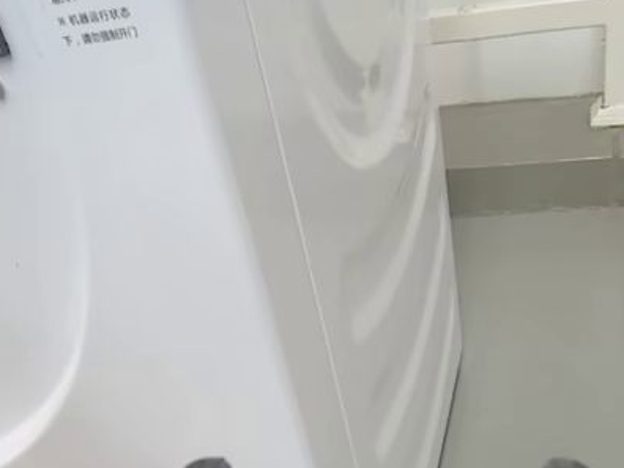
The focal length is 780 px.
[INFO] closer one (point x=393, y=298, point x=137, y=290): Point x=137, y=290
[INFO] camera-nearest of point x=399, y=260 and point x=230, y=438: Point x=230, y=438
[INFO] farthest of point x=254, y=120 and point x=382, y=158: Point x=382, y=158
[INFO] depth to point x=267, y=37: 0.318 m
